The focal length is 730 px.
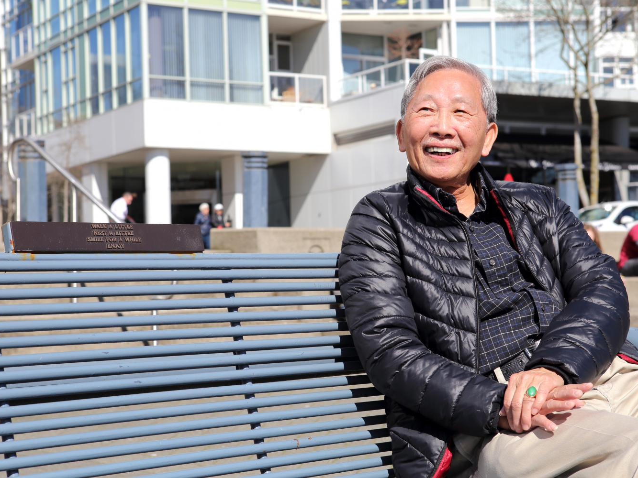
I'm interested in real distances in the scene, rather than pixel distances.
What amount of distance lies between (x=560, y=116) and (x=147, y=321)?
97.5ft

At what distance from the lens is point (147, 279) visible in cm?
237

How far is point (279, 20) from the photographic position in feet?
90.0

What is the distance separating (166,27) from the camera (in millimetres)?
24162

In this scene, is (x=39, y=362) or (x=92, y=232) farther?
(x=92, y=232)

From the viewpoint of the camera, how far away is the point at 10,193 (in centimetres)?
1052

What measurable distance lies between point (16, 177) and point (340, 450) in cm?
910

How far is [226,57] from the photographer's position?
24.9 meters

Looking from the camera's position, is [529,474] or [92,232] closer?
[529,474]

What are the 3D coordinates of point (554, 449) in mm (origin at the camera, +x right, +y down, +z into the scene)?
(664, 593, 2048)

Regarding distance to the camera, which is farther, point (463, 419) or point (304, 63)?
point (304, 63)

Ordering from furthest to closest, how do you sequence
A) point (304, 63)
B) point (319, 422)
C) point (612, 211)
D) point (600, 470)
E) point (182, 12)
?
point (304, 63) > point (182, 12) > point (612, 211) > point (319, 422) > point (600, 470)

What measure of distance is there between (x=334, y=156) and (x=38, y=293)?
2467 cm

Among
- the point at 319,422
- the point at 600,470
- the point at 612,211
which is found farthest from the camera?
the point at 612,211

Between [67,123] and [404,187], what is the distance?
28062 mm

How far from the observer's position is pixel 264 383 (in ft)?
7.94

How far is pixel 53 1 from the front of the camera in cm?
2950

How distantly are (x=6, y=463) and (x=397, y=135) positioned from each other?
73.1 inches

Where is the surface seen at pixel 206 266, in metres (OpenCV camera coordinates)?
(-0.38, 0.09, 2.47)

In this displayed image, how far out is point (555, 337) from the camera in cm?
232

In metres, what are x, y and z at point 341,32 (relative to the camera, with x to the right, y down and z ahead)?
(0.89, -8.15, 28.86)

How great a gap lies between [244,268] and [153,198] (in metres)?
23.0

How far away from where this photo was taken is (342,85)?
1078 inches
